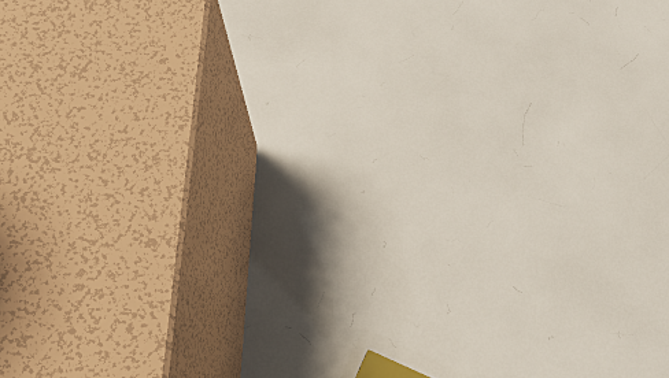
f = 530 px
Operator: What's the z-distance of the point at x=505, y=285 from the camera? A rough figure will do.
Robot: 18 cm.
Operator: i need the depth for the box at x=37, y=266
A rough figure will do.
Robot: 10 cm, roughly.
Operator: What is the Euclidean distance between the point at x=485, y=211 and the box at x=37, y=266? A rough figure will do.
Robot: It comes to 14 cm.
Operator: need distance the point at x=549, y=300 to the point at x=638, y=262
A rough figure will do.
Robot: That's roughly 4 cm.
